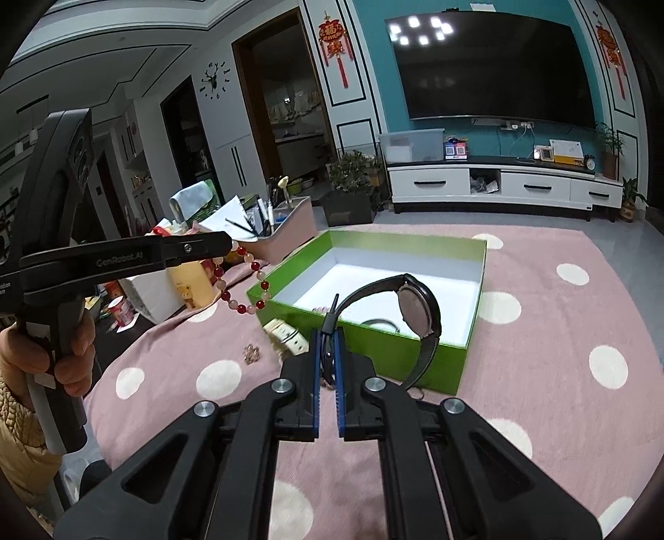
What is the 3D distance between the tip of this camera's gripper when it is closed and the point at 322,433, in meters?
0.146

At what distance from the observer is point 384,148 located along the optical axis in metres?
1.670

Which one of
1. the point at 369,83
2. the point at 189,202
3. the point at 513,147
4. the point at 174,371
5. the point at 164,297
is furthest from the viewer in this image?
the point at 369,83

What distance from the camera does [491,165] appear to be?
4.555 ft

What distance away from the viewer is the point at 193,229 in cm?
52.9

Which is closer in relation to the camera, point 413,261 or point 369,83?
point 413,261

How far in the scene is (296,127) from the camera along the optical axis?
3.845m

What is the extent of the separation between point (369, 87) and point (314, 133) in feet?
6.883

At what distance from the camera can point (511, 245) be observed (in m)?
0.408

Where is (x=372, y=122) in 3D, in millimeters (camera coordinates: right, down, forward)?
(363, -1234, 1866)

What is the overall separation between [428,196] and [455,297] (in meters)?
1.602

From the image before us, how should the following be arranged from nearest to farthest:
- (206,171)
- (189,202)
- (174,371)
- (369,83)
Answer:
(174,371), (189,202), (369,83), (206,171)

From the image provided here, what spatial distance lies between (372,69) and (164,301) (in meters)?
2.164

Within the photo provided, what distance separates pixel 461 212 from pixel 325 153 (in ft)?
9.144

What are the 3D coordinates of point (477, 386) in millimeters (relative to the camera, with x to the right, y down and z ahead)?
(152, 118, 209)

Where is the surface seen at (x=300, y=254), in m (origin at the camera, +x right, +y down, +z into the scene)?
(-0.046, -0.024, 0.409)

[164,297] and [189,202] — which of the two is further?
[189,202]

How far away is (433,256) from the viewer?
0.370 metres

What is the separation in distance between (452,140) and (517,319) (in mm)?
1770

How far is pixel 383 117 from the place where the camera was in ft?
5.932

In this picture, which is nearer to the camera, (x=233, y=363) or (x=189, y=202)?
(x=233, y=363)

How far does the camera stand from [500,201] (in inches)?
58.52

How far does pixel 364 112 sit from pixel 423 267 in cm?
196.3

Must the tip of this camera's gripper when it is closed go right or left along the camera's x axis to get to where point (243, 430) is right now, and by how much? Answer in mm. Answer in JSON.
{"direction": "left", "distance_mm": 24}

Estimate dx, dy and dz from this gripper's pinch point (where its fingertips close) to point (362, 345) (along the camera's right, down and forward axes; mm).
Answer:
(33, 38, 115)

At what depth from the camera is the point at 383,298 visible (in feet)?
1.218

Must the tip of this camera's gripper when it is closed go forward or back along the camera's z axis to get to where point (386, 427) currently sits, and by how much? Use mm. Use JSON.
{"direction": "back", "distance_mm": 72}
